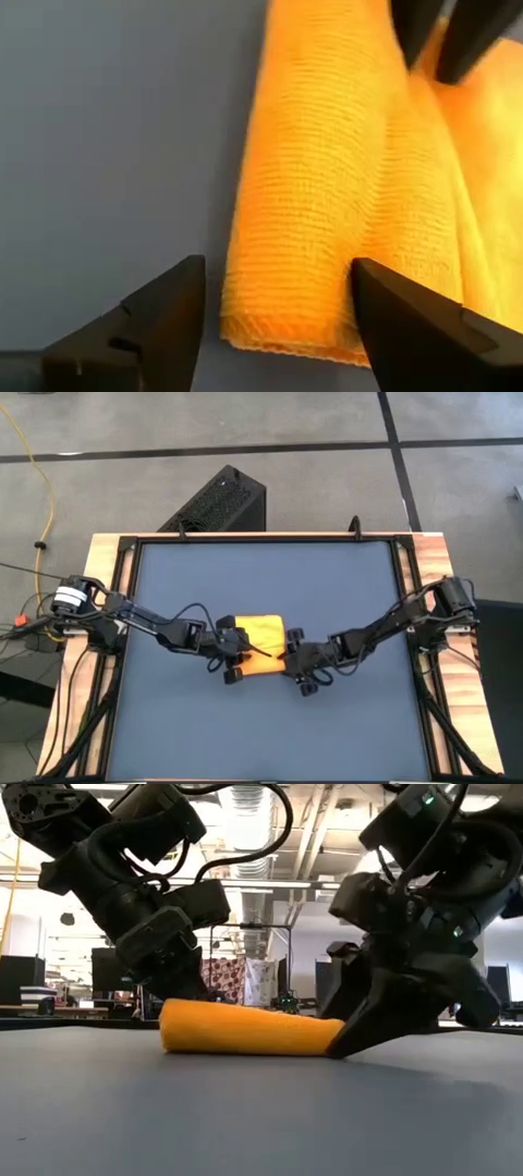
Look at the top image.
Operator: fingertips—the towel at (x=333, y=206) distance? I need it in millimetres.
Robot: 25
